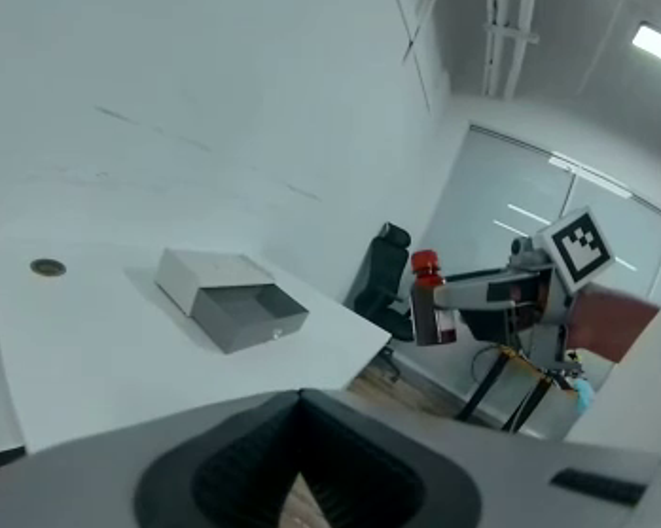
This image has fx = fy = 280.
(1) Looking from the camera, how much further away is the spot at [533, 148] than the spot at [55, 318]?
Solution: approximately 1706 mm
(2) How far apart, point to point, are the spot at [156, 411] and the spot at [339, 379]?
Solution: approximately 309 mm
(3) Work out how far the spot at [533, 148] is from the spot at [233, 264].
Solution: approximately 2470 mm
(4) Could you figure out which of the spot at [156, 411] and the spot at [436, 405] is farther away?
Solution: the spot at [436, 405]
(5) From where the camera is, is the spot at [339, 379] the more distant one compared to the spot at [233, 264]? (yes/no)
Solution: no
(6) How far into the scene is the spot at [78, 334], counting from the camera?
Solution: approximately 280 mm
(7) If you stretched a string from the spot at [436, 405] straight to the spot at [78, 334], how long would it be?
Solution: approximately 2196 mm
